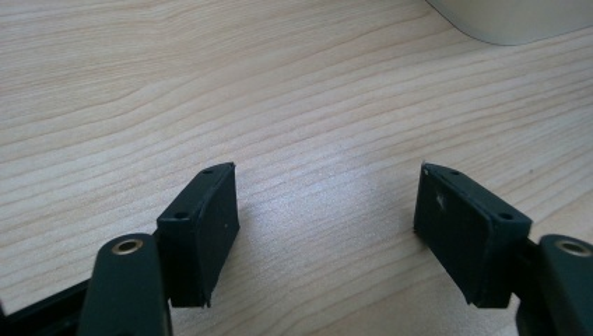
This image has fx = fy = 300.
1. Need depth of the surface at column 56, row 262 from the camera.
approx. 10.4 centimeters
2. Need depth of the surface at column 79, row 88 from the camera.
approx. 14.3 centimeters
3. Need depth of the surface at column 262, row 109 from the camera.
approx. 13.6 centimeters
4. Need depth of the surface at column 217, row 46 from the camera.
approx. 15.6 centimeters
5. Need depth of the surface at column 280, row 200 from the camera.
approx. 11.5 centimeters
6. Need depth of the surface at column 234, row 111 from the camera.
approx. 13.5 centimeters
